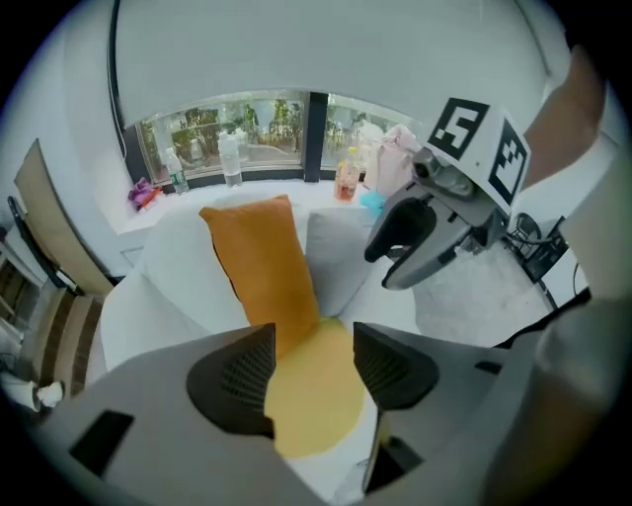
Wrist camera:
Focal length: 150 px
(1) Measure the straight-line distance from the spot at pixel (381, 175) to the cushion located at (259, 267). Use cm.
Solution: They're about 65.8 centimetres apart.
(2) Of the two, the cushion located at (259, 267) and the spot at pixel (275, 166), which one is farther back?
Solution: the spot at pixel (275, 166)
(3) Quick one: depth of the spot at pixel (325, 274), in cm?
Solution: The depth is 44.1 centimetres.
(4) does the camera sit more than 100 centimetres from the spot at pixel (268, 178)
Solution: No
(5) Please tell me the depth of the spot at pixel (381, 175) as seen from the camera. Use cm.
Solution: 61.7 centimetres.
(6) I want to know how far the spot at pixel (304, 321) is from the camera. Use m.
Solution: It's 0.369 metres away.
